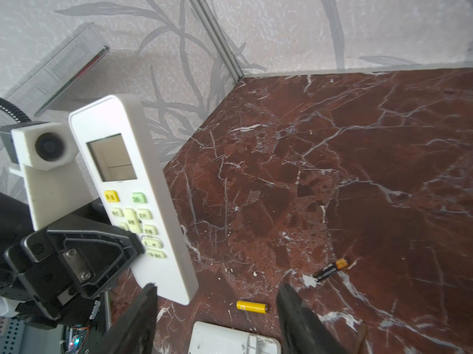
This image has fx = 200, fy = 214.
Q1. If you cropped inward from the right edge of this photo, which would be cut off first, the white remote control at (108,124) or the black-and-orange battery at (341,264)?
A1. the black-and-orange battery

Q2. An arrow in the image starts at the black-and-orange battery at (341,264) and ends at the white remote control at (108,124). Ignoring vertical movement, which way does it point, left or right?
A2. left

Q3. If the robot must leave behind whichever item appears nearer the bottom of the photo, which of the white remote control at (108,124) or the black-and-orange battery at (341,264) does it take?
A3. the white remote control

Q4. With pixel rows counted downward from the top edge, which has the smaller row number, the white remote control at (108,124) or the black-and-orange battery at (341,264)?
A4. the white remote control

